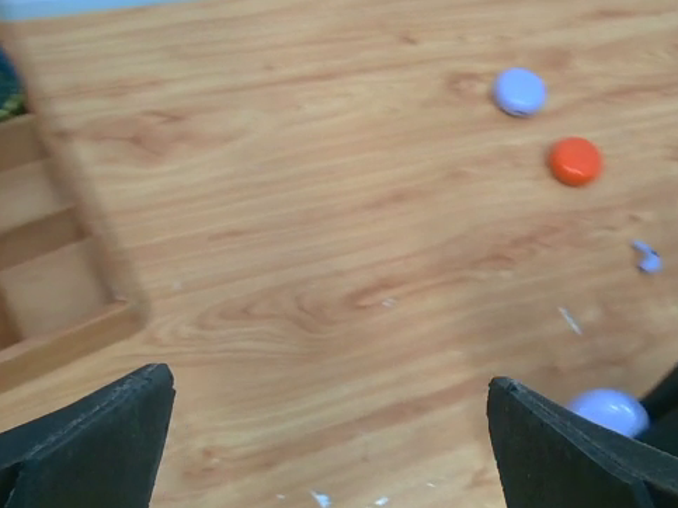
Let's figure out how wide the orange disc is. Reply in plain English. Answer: The orange disc: about 48 millimetres.
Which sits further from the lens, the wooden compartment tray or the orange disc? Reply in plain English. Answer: It would be the orange disc.
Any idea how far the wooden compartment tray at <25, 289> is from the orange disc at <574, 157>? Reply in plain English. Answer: About 474 millimetres.
